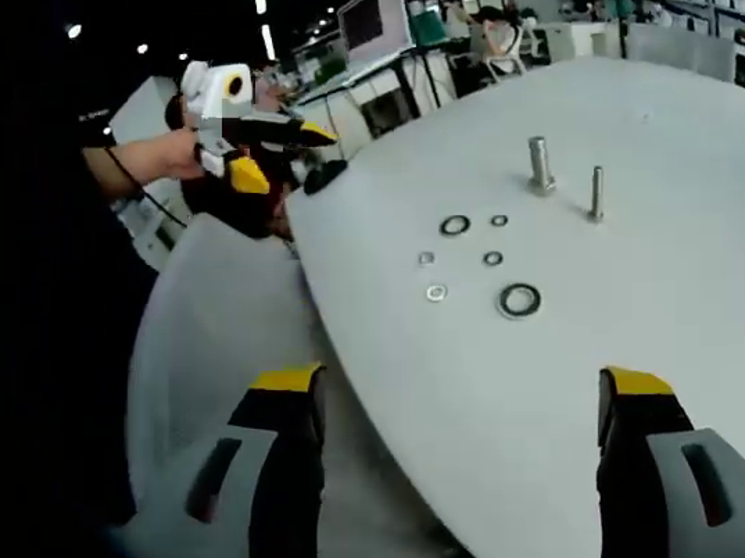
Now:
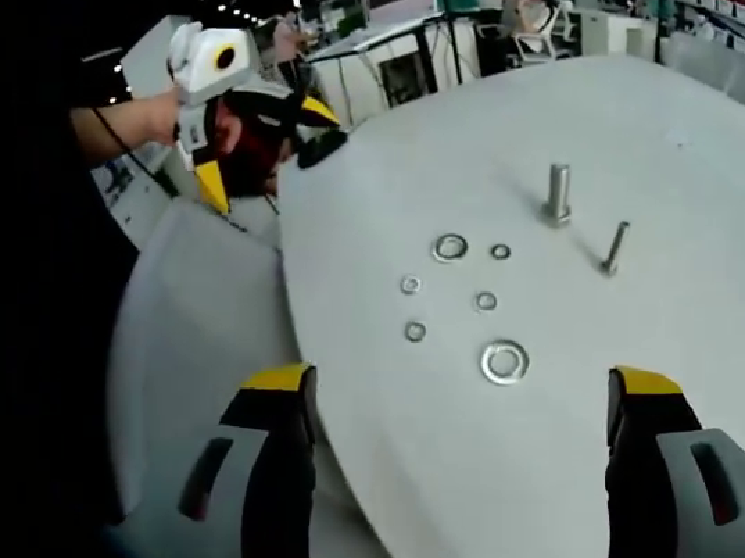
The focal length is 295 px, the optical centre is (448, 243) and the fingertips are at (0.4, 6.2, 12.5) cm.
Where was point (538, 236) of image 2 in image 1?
[530, 204]
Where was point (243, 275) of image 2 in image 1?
[266, 284]
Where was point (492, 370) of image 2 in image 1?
[509, 309]
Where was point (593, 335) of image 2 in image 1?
[591, 276]
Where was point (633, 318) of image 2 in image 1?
[624, 259]
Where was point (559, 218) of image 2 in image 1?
[546, 187]
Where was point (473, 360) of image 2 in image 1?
[490, 304]
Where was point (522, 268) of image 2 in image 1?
[520, 231]
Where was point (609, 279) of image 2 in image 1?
[597, 225]
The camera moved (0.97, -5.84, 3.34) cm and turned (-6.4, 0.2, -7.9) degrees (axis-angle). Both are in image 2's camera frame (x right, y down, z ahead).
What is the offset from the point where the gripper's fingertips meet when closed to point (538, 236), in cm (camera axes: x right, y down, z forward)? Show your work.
In image 1: (530, 204)
Lens distortion: small
Without the rotation = (530, 204) rotated by (6.4, -0.2, 7.9) degrees = (537, 182)
Parallax in y = 182 - 236 = -54 px
Pixels from centre = 182 - 243 = -61 px
Depth = (focal length × move down - pixels from centre × move ahead) / parallax = (295 × (-5.84) - (-61) × 3.34) / (-54) = (-1722.8 - (-203.74)) / (-54) = -1519.06 / (-54) = 28.1 cm
Right of the camera ≈ 8.9 cm
Down from the camera ≈ -0.7 cm
From the fingertips = (right, down, depth) - fingertips = (8.9, -0.7, 28.1) - (0.4, 6.2, 12.5) = (8.5, -6.9, 15.6) cm
Between the fingers? no
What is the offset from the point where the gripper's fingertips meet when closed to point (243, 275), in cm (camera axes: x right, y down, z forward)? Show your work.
In image 1: (266, 284)
Lens distortion: too large to triangulate
Estimated depth ≈ 26.6 cm
Right of the camera ≈ -22.5 cm
Down from the camera ≈ 3.5 cm
From the fingertips = (right, down, depth) - fingertips = (-22.5, 3.5, 26.6) - (0.4, 6.2, 12.5) = (-22.9, -2.7, 14.1) cm
Between the fingers? no
